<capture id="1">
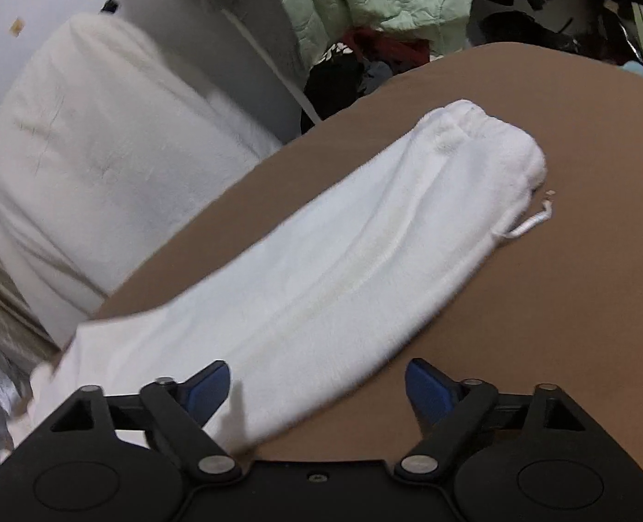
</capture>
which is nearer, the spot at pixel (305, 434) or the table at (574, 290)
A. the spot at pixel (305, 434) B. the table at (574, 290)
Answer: B
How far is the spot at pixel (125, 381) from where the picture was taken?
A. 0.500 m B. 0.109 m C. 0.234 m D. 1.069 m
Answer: C
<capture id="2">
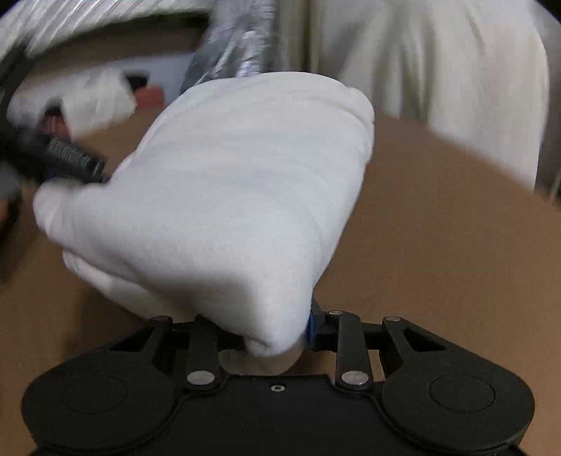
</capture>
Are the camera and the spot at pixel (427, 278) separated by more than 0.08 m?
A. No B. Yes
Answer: B
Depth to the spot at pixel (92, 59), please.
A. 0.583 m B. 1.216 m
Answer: A
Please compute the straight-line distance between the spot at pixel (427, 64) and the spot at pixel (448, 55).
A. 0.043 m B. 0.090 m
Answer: B
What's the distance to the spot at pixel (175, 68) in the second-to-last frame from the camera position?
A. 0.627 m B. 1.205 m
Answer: A
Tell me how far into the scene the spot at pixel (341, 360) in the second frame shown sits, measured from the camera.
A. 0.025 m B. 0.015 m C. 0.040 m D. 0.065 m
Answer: D
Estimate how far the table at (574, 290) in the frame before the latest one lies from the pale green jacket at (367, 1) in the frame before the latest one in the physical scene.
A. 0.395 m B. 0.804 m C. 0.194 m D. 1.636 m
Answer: B
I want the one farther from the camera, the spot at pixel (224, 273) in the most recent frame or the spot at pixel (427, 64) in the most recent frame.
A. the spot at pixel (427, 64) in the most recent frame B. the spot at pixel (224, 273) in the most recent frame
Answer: A
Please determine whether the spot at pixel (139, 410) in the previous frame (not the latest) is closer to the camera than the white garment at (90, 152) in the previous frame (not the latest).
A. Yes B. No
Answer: A
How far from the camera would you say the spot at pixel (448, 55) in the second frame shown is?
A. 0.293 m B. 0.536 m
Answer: B
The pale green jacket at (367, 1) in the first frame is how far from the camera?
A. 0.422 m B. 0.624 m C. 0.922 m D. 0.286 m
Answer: B
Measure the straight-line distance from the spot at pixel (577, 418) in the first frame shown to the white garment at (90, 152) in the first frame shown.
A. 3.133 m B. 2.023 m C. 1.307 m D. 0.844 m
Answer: D
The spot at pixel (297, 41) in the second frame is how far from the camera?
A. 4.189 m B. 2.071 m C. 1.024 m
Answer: C
